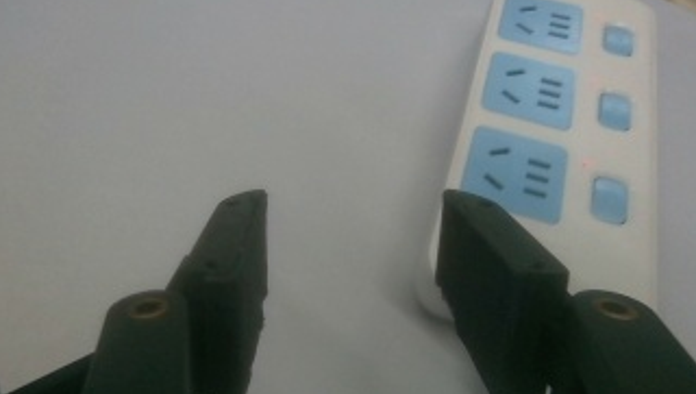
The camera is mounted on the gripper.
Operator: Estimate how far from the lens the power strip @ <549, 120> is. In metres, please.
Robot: about 0.186 meters
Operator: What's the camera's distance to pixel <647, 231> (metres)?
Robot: about 0.164 meters
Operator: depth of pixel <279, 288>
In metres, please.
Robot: about 0.177 meters
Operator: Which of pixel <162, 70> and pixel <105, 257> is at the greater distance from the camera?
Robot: pixel <162, 70>
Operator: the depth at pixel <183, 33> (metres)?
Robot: about 0.242 meters
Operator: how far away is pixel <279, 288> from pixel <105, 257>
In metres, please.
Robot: about 0.070 meters
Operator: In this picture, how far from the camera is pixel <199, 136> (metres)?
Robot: about 0.210 meters
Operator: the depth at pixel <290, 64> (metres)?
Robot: about 0.235 meters
